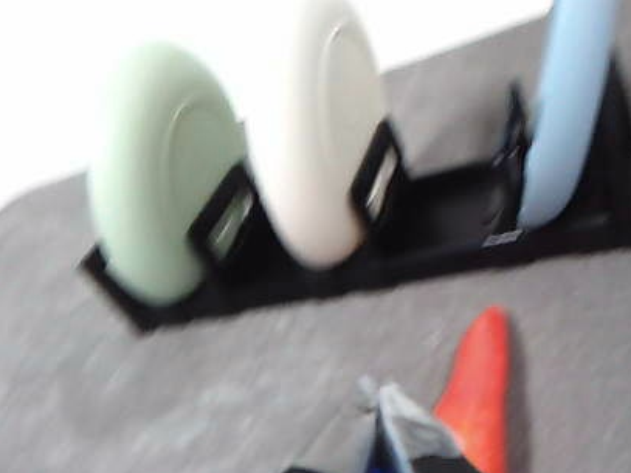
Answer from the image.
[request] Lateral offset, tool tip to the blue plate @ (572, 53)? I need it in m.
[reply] 0.090 m to the right
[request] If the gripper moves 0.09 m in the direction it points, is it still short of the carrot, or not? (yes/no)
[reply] Yes
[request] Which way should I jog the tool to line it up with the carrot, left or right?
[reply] Right
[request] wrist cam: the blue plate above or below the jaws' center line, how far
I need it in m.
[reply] 0.048 m up
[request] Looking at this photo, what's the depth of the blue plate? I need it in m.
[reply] 0.323 m
